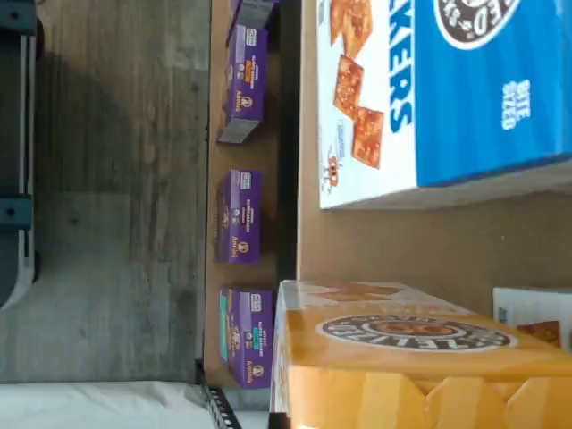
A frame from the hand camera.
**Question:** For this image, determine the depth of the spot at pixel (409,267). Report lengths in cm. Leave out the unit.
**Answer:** 35.7

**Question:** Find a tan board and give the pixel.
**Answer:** (420,242)

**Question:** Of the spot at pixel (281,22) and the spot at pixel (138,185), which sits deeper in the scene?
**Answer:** spot at pixel (138,185)

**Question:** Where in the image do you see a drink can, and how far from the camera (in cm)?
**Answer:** Not found

